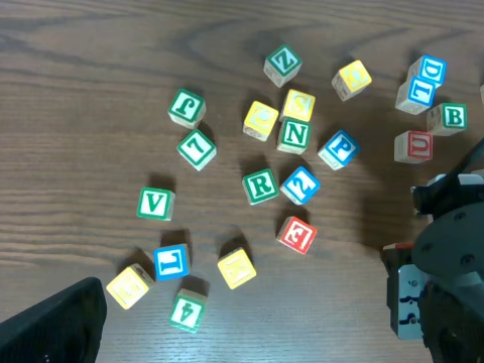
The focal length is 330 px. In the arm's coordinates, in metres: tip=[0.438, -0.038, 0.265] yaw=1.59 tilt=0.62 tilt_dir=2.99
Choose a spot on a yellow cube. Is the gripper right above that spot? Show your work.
Yellow cube: pixel (235, 265)
Where the gripper would land: (230, 252)
Gap right in the image ≈ 0.005 m
Gap up in the image ≈ -0.013 m
Image right, in the arm's axes = (cos(yaw), sin(yaw)) = (cos(1.59), sin(1.59)) = (-0.019, 1.000)
Image up, in the arm's axes = (-sin(yaw), cos(yaw)) = (-1.000, -0.019)
Move = gap right × image right + gap up × image up = 0.005 × (-0.019, 1.000) + (-0.013) × (-1.000, -0.019) = (0.013, 0.005) m
New position = tip + move = (0.438, -0.038) + (0.013, 0.005) = (0.451, -0.033) m
Distance to move = √(0.013² + 0.005²) = 0.014 m
Lined up (within 0.02 m)? 0.014 < 0.02, so yes
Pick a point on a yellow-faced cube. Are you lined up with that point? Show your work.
Yellow-faced cube: pixel (130, 285)
Where the gripper would land: (230, 252)
Gap right in the image ≈ -0.097 m
Gap up in the image ≈ -0.032 m
Image right, in the arm's axes = (cos(yaw), sin(yaw)) = (cos(1.59), sin(1.59)) = (-0.019, 1.000)
Image up, in the arm's axes = (-sin(yaw), cos(yaw)) = (-1.000, -0.019)
Move = gap right × image right + gap up × image up = -0.097 × (-0.019, 1.000) + (-0.032) × (-1.000, -0.019) = (0.034, -0.096) m
New position = tip + move = (0.438, -0.038) + (0.034, -0.096) = (0.472, -0.134) m
Distance to move = √(0.034² + (-0.096)²) = 0.102 m
Lined up (within 0.02 m)? 0.102 ≥ 0.02, so no
